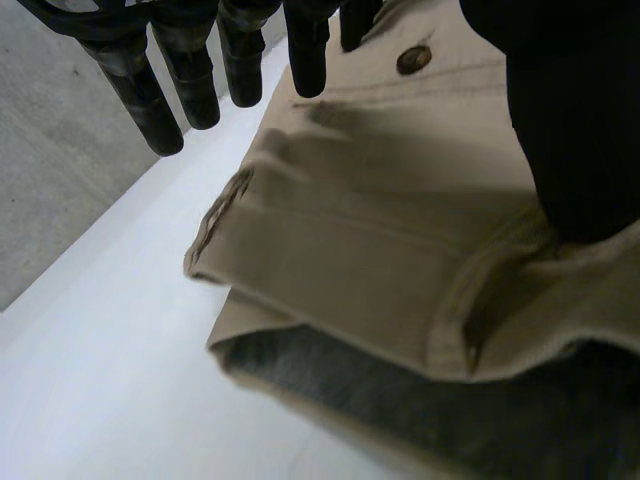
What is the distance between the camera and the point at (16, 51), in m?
Its depth is about 0.49 metres.
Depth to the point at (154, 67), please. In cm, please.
58 centimetres.
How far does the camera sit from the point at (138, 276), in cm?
Maybe 32 centimetres.
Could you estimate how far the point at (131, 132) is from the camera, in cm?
It's 58 centimetres away.
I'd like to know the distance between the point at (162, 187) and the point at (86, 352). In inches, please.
It's about 9 inches.
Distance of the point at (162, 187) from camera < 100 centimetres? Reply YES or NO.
YES
